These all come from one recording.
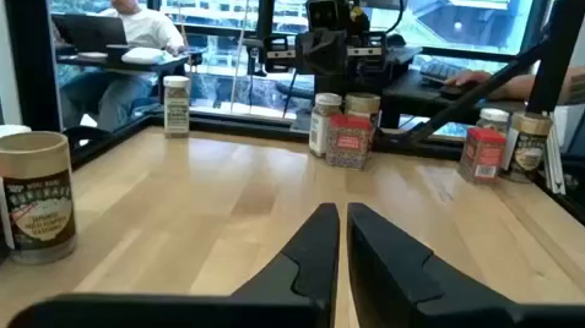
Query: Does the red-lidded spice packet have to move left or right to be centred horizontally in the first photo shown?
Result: left
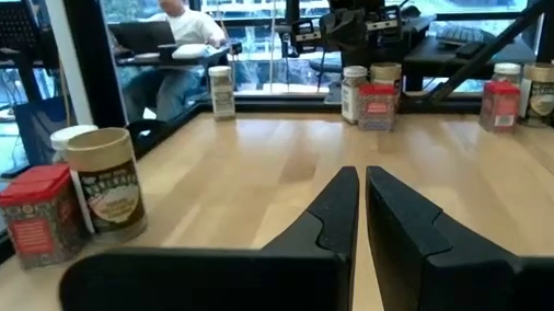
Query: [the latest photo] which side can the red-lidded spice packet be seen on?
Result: left
